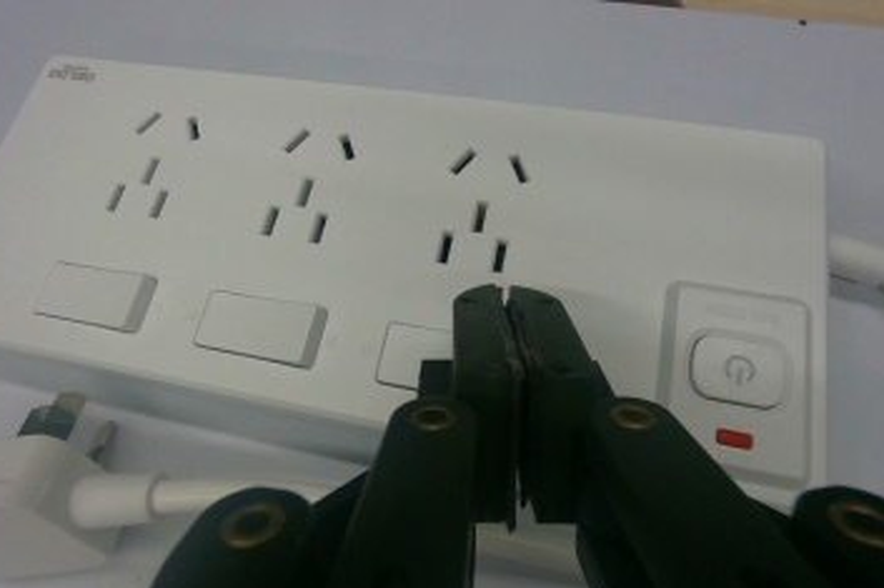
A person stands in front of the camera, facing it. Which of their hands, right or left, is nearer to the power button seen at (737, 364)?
left

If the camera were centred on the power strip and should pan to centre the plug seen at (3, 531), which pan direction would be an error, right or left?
right

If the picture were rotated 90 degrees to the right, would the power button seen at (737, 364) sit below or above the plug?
below

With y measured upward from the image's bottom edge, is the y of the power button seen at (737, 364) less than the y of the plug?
no

